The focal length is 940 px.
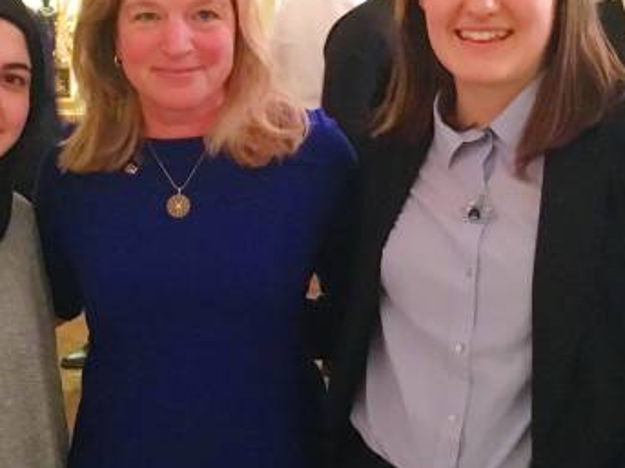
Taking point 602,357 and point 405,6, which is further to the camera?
point 405,6

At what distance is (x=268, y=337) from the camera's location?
1522 mm

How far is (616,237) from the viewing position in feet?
3.93

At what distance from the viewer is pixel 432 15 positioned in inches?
50.0

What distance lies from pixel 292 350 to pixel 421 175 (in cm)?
39

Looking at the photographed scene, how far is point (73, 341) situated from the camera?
163 inches

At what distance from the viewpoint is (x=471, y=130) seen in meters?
1.31

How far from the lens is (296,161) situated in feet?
5.16

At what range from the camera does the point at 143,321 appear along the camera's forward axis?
1.50 metres

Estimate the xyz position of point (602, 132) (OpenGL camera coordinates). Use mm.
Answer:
(367, 130, -1213)

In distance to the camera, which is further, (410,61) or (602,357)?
(410,61)

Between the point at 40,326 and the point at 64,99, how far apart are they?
12.9 ft

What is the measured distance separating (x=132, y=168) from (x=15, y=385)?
16.5 inches

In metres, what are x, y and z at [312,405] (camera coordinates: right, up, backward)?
(0.00, -0.29, -1.60)

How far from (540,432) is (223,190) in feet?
2.04

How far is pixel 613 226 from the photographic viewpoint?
1.20m

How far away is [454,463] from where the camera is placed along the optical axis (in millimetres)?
1281

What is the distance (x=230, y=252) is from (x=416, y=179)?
0.32m

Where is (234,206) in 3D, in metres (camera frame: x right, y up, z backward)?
(-0.13, 0.04, -1.52)

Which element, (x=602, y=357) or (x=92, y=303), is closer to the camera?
(x=602, y=357)

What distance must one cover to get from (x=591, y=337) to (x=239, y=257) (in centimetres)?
56
